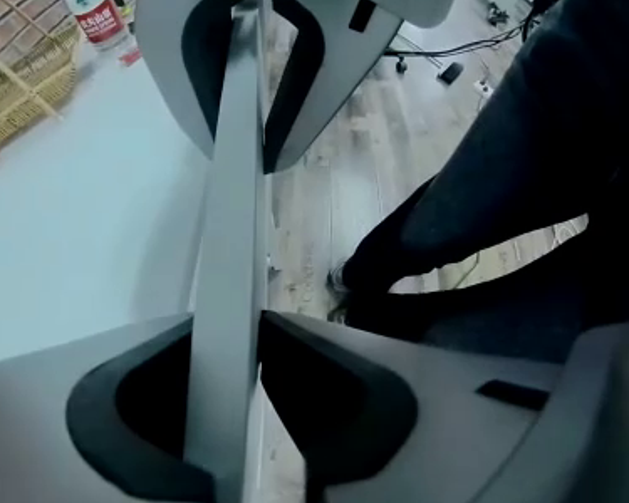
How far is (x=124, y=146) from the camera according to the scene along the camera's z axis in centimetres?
17.6

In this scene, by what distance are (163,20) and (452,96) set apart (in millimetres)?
1664

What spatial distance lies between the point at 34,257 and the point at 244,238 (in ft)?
0.71

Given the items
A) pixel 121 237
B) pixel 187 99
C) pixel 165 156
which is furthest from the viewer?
pixel 165 156

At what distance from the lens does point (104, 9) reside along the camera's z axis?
0.16 metres

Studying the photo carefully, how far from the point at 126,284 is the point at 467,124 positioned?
155.6 cm

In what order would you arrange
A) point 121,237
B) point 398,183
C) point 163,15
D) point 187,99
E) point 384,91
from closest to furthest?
point 163,15 → point 187,99 → point 121,237 → point 398,183 → point 384,91

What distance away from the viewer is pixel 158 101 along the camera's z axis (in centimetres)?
20.0

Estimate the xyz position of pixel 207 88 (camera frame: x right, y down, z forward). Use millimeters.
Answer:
(-45, -73, 91)

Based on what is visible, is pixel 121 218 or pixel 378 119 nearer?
pixel 121 218

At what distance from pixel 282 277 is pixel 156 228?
2.483 ft

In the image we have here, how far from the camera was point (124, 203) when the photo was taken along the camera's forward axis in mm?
162

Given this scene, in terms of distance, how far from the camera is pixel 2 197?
152 millimetres

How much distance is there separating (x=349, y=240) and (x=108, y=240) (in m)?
0.86

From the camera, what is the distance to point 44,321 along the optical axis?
133 mm

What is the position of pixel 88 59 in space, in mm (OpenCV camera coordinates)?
(-348, -298, 219)

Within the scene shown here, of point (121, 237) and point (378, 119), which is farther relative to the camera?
point (378, 119)

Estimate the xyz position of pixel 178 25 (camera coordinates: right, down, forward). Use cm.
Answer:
(-4.6, -8.4, 6.1)

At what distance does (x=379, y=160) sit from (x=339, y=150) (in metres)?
0.18

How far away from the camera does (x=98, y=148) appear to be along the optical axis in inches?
7.01

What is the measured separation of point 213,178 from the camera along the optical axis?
0.09 m

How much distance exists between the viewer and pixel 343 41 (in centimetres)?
7.8
